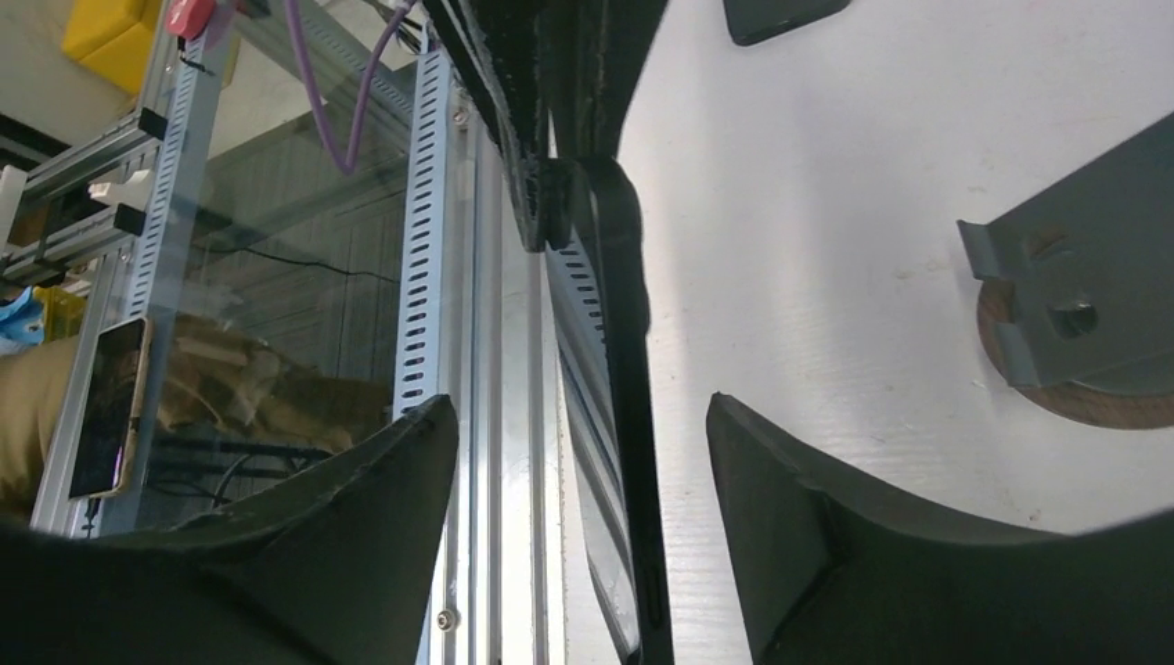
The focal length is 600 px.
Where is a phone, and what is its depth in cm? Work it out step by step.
Pixel: (111, 414)
Edge pixels: (97, 497), (128, 322)
Size in pixels = sqrt((128 - 97)^2 + (497 - 322)^2) = 178 px
Physical size ≈ 16.3 cm
Depth = focal length * physical size / size in pixels = 600 * 16.3 / 178 = 54.9 cm
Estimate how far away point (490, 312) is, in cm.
39.3
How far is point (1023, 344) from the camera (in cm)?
21.6
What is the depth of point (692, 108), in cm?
36.4
